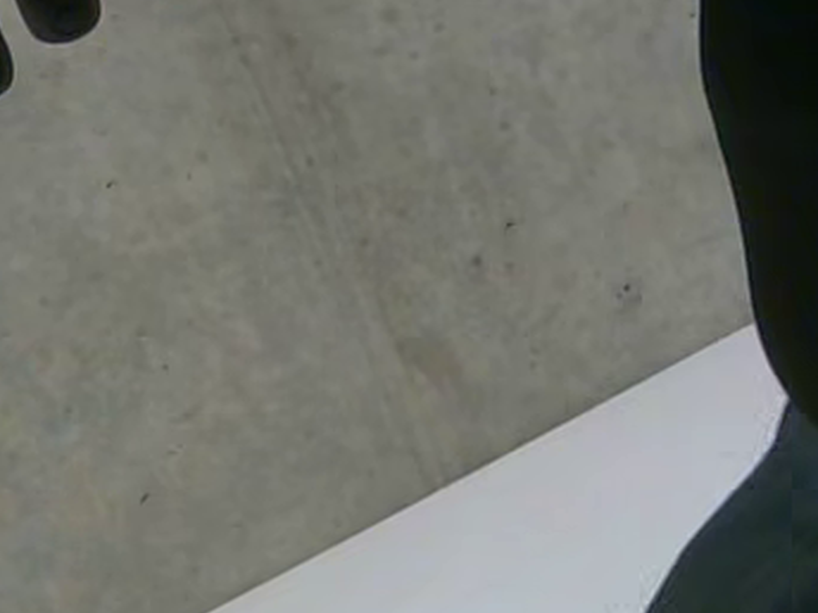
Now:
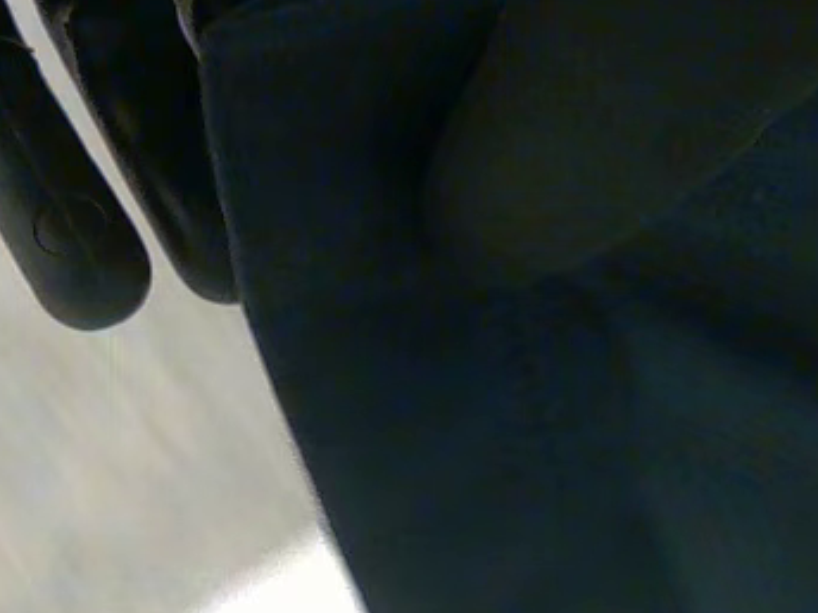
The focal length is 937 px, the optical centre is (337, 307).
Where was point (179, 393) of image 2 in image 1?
[269, 359]
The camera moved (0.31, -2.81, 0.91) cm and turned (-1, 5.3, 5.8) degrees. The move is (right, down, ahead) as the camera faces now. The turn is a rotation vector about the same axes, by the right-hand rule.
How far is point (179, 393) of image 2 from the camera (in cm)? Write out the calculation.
Match in image 1: (269, 359)
Lens distortion: small
Corrected for the turn = (269, 359) rotated by (1, -5.3, -5.8) degrees = (186, 354)
Parallax in y = 354 − 393 = -39 px
Pixels from centre = 354 − 307 = 47 px
Depth = (focal length × move down − pixels from centre × move ahead) / parallax = (937 × (-2.81) − 47 × 0.91) / (-39) = (-2632.97 − 42.77) / (-39) = -2675.74 / (-39) = 68.6 cm
